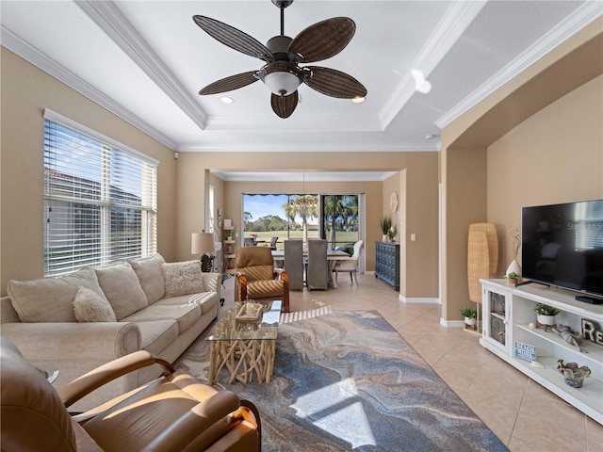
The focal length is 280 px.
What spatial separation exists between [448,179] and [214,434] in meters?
3.74

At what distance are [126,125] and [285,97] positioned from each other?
249cm

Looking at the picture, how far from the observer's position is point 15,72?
2.16 metres

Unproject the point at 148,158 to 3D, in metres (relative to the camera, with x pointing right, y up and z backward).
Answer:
(-2.15, 0.95, -3.95)

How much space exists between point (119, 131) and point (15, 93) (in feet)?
4.04

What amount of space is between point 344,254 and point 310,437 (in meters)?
4.81

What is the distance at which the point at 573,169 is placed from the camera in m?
2.52

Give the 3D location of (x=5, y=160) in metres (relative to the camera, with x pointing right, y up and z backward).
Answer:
(-2.19, 0.48, -2.08)

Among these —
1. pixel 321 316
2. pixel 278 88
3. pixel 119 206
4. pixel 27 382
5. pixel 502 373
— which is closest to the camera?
pixel 27 382

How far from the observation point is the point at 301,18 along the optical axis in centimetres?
218

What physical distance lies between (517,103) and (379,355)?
9.35ft

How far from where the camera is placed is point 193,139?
180 inches

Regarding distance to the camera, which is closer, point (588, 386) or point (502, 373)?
point (588, 386)

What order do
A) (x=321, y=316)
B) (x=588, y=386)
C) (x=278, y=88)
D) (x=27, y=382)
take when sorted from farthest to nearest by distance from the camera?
(x=321, y=316)
(x=588, y=386)
(x=278, y=88)
(x=27, y=382)

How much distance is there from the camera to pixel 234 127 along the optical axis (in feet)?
13.8

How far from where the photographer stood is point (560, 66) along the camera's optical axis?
2.20 meters

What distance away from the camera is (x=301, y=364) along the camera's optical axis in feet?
8.89

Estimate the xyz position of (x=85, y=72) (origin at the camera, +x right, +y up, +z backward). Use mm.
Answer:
(-1993, 1420, -2594)

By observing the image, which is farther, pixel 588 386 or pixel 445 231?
pixel 445 231

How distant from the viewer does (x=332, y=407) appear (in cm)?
208

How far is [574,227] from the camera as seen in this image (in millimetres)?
2305

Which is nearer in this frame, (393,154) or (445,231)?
(445,231)

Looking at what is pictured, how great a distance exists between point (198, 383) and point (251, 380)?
94 cm
